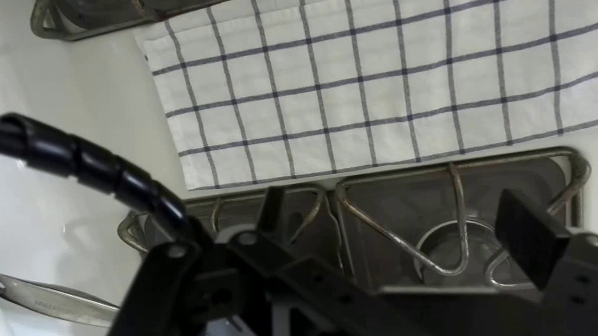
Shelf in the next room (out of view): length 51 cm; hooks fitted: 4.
<question>If you stretched a string from point (408, 0) straight to the towel at pixel (347, 83), how long would it be? No need to be exact.</question>
<answer>0.08 meters</answer>
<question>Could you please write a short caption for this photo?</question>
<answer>A robot gripper reaches over a stovetop with a checked cloth laid across it.</answer>
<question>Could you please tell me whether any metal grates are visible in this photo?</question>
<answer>Yes, there are metal grates.</answer>
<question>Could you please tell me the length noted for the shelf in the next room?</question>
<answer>The noted length of the shelf is 51 cm.</answer>
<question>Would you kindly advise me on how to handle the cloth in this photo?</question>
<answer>Please make sure the burners are off and cool, then pinch the cloth by an edge and lift it gently clear of the grates.</answer>
<question>which one closer to camera, point (212, 316) or the towel at pixel (347, 83)?</question>
<answer>Point (212, 316)</answer>
